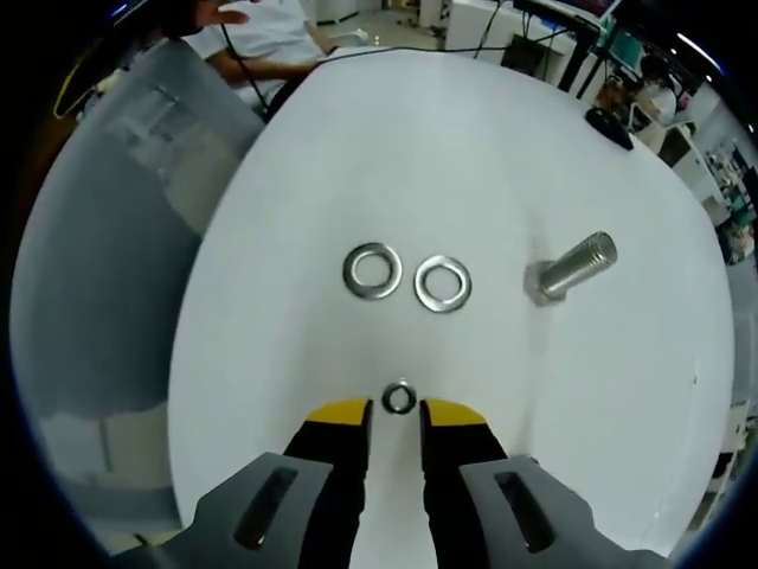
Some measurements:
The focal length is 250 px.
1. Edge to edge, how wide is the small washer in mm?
19
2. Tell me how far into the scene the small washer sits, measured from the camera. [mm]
129
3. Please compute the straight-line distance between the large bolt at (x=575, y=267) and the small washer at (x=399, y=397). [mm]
119
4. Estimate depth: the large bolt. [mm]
106
